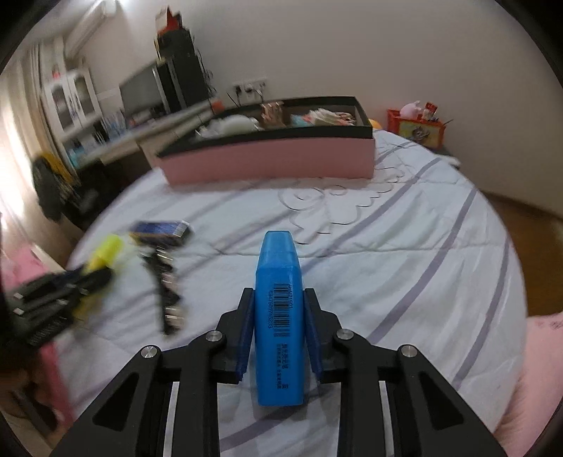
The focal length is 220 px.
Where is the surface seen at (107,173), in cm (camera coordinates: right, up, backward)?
(-161.1, 64.0, -152.8)

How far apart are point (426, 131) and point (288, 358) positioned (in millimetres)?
1289

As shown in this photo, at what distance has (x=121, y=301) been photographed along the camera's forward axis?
14.7 centimetres

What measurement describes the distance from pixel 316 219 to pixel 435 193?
0.13 metres

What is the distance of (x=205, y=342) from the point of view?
7.0cm

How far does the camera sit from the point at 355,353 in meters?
0.06

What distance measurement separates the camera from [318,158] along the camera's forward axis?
21.2cm

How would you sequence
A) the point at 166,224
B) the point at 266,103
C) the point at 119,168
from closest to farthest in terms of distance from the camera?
the point at 166,224
the point at 266,103
the point at 119,168

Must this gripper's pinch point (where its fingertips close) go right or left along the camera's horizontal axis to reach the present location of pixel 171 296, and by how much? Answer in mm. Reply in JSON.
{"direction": "left", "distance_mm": 76}

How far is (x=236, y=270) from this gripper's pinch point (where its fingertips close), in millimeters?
42

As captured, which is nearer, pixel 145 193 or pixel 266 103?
pixel 145 193

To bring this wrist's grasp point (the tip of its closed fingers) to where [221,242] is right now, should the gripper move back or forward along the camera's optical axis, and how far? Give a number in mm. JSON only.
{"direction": "forward", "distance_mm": 49}

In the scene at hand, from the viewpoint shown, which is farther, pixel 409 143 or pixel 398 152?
pixel 409 143

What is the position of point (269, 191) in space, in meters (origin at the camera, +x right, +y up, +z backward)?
(-0.008, 0.052, -0.221)

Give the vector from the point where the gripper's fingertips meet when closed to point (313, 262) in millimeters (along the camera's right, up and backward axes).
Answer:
(24, 22, -17)

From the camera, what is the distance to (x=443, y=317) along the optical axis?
0.10 meters

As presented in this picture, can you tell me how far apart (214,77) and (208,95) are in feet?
0.47

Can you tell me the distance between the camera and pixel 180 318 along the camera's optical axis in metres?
0.13

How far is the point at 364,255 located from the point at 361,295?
3.2 centimetres

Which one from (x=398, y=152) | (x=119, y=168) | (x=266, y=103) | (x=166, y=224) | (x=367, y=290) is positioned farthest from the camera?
(x=119, y=168)

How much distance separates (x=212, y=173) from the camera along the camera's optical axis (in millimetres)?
256

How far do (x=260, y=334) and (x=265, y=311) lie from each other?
0.01 m

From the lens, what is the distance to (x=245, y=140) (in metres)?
0.21

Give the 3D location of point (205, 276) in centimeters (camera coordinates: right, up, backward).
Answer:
(-5.3, -2.7, -15.5)

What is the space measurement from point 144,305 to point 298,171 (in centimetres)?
19.9

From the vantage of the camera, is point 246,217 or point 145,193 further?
point 145,193

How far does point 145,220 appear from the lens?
23.0 cm
